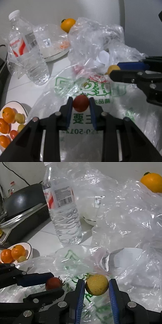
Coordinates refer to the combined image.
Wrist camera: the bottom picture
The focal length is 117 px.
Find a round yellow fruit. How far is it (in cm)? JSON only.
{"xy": [97, 284], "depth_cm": 11.7}
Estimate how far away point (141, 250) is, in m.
0.16
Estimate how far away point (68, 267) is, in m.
0.21
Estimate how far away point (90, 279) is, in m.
0.12
